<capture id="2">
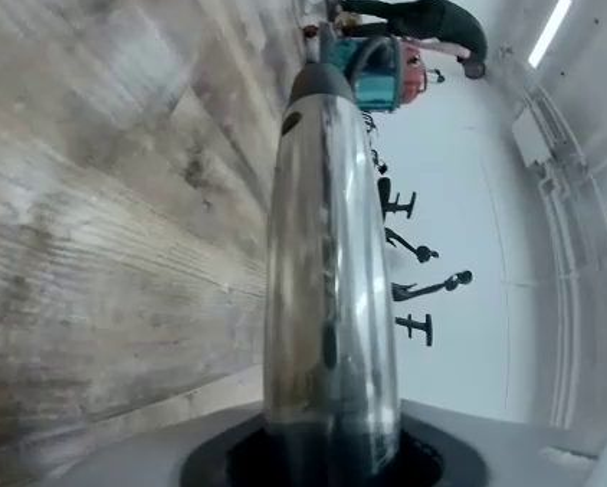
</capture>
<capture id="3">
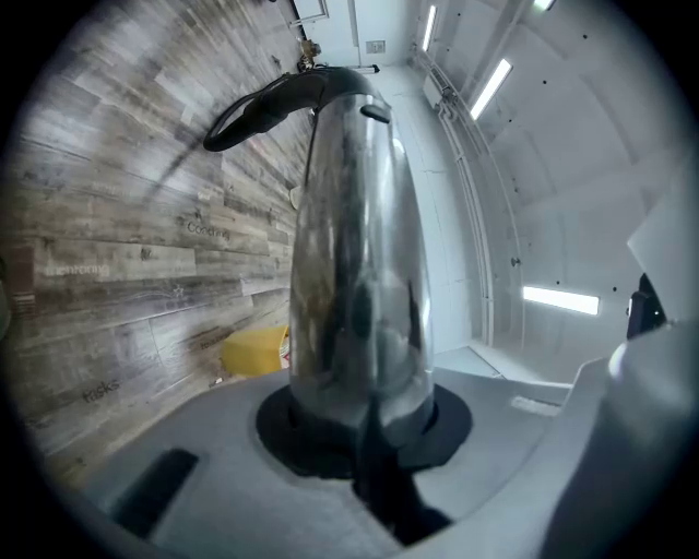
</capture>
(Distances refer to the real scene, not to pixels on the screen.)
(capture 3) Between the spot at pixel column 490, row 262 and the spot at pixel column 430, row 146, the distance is two hundred eighty centimetres.
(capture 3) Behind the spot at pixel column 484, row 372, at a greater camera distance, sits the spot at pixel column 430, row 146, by ninety-two centimetres.
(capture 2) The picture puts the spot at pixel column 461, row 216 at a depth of two hundred thirty centimetres.
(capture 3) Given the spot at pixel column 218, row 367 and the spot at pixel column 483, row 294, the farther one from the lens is the spot at pixel column 483, row 294.
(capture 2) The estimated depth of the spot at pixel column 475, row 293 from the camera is one hundred ninety-eight centimetres.
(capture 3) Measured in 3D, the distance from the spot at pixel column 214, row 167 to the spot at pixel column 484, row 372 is three hundred fifty-six centimetres.
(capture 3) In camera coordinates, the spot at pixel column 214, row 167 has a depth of forty-nine centimetres.
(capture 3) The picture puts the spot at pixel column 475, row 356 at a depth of two hundred forty-five centimetres.
